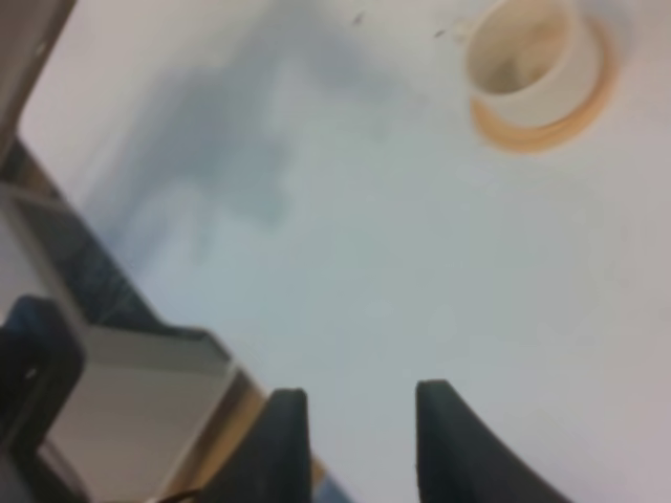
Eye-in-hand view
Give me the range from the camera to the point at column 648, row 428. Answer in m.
0.259 metres
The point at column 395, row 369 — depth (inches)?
13.1 inches
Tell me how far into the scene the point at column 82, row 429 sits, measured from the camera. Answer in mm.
1144 millimetres
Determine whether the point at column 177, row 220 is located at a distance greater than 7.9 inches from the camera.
yes
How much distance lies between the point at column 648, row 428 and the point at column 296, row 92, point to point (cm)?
29.8 centimetres
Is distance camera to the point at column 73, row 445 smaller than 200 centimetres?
yes
